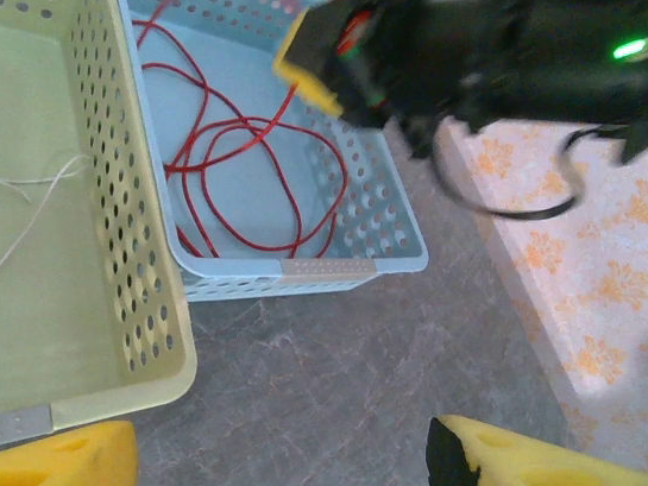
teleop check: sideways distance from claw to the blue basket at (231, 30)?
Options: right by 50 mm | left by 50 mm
left by 50 mm
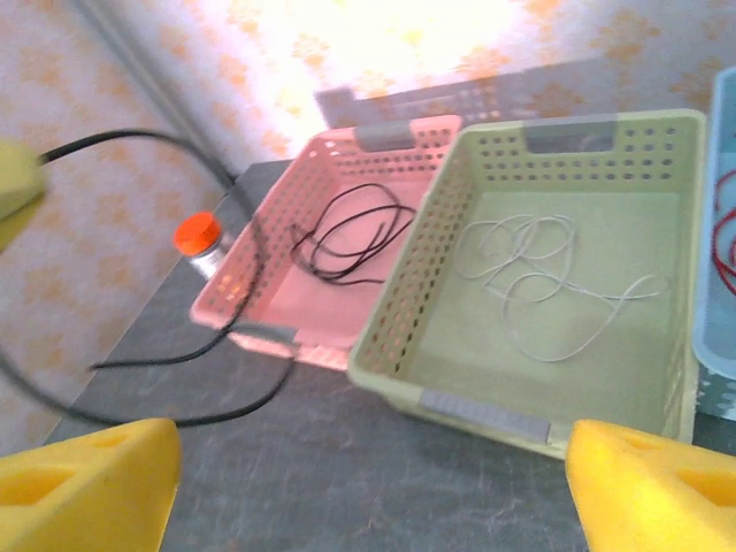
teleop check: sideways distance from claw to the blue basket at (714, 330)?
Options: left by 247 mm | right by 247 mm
right by 247 mm
